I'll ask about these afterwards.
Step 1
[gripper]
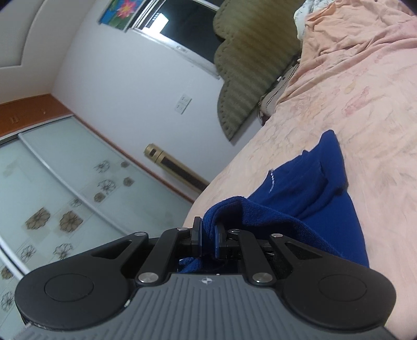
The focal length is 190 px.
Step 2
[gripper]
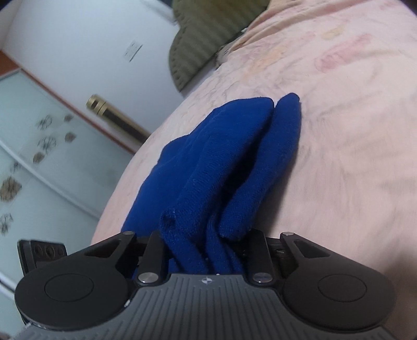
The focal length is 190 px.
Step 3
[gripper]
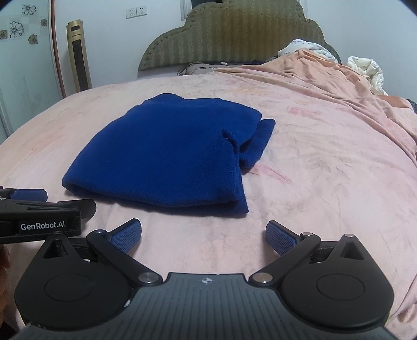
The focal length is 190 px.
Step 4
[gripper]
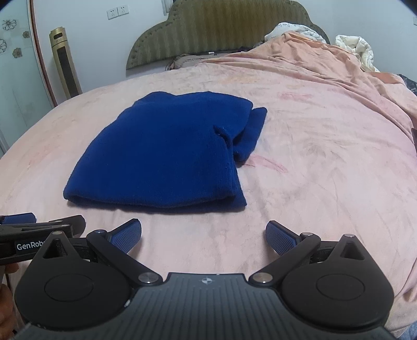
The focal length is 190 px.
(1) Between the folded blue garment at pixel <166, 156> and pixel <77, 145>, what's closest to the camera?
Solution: The folded blue garment at pixel <166, 156>.
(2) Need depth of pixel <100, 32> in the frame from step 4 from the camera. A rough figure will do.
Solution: 42in.
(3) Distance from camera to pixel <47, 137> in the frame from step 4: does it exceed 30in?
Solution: No.
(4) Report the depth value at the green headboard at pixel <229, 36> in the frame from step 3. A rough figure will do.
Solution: 51in.
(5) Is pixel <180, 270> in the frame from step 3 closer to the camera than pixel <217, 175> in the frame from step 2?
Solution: No.
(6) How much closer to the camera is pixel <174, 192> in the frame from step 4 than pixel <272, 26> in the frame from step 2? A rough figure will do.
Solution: 6in.
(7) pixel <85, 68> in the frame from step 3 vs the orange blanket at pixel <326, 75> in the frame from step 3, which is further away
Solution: Pixel <85, 68> in the frame from step 3.
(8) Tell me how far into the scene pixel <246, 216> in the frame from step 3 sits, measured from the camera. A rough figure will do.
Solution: 7in.
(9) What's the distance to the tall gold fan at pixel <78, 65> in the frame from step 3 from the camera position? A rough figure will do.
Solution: 40in.
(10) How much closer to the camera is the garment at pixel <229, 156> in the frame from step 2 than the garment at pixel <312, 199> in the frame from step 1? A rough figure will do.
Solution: 6in.
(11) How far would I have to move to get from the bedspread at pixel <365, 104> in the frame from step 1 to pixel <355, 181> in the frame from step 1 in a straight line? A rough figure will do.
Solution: 6in.
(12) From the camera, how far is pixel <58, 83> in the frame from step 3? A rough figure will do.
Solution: 46in.
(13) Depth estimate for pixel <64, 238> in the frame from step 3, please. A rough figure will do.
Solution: 3in.
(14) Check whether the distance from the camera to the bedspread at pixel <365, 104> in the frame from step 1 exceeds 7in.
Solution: Yes.
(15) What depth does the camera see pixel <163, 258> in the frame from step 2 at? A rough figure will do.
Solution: 3in.
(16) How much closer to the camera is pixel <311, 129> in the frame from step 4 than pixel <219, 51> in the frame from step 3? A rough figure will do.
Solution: 44in.
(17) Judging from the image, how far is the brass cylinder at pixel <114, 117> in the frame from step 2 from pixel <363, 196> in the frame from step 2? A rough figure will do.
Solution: 59in.
